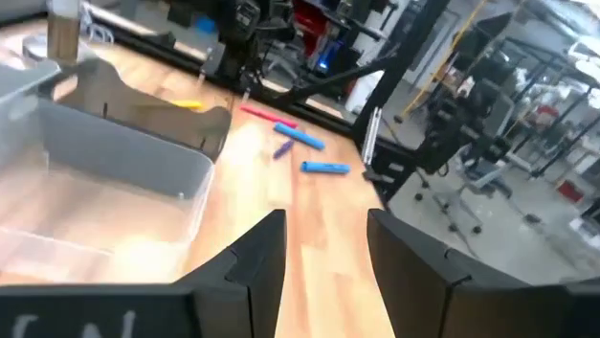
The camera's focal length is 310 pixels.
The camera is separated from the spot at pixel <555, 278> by 281.8 centimetres.
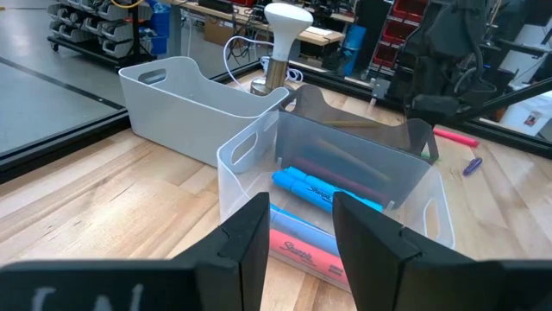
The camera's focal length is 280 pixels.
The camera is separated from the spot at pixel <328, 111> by 45.4 centimetres.
